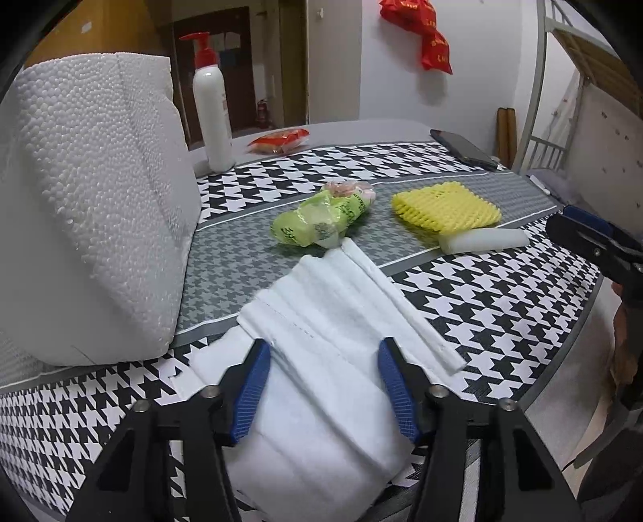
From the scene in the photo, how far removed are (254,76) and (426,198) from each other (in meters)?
3.766

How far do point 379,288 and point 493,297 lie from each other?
8.8 centimetres

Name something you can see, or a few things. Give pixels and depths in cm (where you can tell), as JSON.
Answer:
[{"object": "white folded cloth", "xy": [329, 304], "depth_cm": 14.1}, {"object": "yellow foam net", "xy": [445, 206]}, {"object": "houndstooth tablecloth", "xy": [502, 297], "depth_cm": 14.6}, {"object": "white foam strip", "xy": [482, 241], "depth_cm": 17.4}, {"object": "crumpled green plastic bag", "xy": [317, 221], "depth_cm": 15.7}, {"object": "big white styrofoam block", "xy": [92, 200]}]

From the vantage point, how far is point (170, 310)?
12.5cm

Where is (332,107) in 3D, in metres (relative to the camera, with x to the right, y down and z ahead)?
(0.062, -1.122, 1.325)

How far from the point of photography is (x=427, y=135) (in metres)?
0.408

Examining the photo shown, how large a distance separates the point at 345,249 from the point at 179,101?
11.918 feet

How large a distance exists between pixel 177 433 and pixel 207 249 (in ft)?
0.501

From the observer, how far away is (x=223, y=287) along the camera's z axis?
0.515ft

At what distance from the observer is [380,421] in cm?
9.6

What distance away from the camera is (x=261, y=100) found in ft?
9.138

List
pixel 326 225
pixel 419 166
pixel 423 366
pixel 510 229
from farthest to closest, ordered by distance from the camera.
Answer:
pixel 419 166, pixel 510 229, pixel 326 225, pixel 423 366

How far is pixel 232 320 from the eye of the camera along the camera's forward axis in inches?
5.53

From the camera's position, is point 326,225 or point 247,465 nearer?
point 247,465

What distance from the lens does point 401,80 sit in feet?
3.275

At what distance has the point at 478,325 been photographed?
13.3 cm

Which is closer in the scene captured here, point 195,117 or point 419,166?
point 419,166

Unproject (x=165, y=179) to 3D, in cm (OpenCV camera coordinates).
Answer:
(-10.7, -6.8, 13.2)
